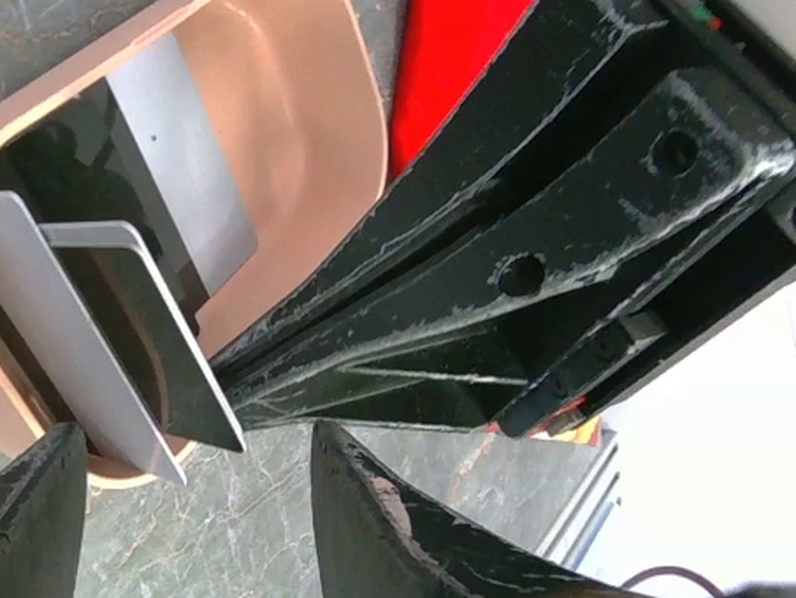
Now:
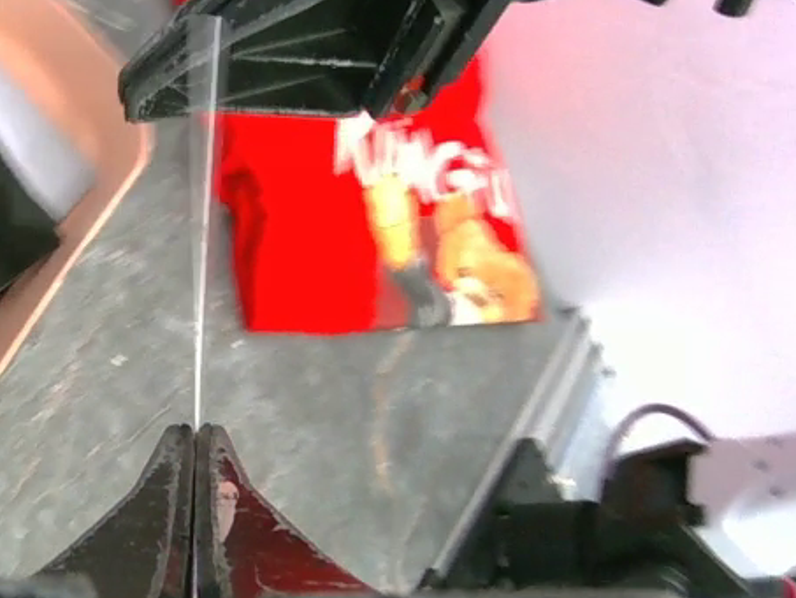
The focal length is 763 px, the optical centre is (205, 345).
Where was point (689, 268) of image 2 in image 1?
[742, 435]
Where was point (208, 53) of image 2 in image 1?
moved
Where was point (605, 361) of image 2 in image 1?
[619, 490]
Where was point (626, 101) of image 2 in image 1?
hidden
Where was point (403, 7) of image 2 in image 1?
moved
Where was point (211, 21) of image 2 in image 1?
moved
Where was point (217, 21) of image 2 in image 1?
moved
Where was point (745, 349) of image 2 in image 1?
[763, 528]
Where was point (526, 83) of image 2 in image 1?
hidden
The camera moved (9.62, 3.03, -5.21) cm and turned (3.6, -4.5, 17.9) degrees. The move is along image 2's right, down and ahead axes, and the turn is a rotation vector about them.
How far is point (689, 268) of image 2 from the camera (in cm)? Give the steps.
Same point in image 1: (742, 435)
Lens distortion: small
With the camera's turn undone = (742, 435) rotated by (-3.6, 4.5, -17.9) degrees = (847, 299)
Disparity in x = 847 - 689 = 158 px
Pixels from centre = 847 - 205 = 642 px
Depth = (focal length * move right - pixels from centre * move ahead) / disparity = (763 * 9.62 - 642 * (-5.21)) / 158 = (7340.06 - (-3344.82)) / 158 = 10684.88 / 158 = 67.6 cm
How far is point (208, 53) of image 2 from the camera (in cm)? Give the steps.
Same point in image 1: it moved, so can't triangulate
Depth by eye ≈ 22.5 cm
